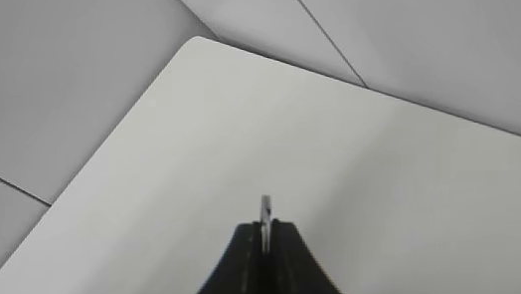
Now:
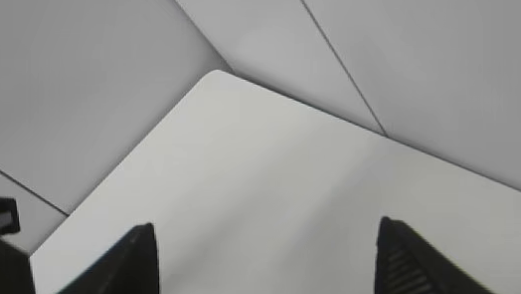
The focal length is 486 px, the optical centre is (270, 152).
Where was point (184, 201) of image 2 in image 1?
[160, 182]
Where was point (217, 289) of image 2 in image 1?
[188, 278]
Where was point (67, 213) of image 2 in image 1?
[49, 204]
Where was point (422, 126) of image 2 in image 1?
[403, 69]
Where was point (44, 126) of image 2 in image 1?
[13, 112]
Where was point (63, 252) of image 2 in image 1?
[47, 245]
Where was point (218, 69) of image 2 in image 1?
[198, 35]
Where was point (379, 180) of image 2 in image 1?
[361, 141]
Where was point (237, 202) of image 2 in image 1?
[212, 179]
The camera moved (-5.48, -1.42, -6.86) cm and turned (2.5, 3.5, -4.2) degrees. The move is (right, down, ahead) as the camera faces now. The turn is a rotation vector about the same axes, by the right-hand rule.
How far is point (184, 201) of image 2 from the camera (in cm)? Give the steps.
In image 1: (160, 182)
Lens distortion: small
With the camera's turn undone = (160, 182) rotated by (-2.5, -3.5, 4.2) degrees = (125, 195)
Parallax in x = 125 - 184 = -59 px
Pixels from centre = 125 - 270 = -145 px
Depth = (focal length * move right - pixels from centre * move ahead) / parallax = (486 * (-5.48) - (-145) * (-6.86)) / (-59) = (-2663.28 - 994.7) / (-59) = -3657.98 / (-59) = 62.0 cm
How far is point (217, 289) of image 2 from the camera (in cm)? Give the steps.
In image 1: (188, 278)
Lens distortion: small
With the camera's turn undone = (188, 278) rotated by (-2.5, -3.5, 4.2) degrees = (146, 295)
Parallax in x = 146 - 217 = -71 px
Pixels from centre = 146 - 270 = -124 px
Depth = (focal length * move right - pixels from centre * move ahead) / parallax = (486 * (-5.48) - (-124) * (-6.86)) / (-71) = (-2663.28 - 850.64) / (-71) = -3513.92 / (-71) = 49.5 cm
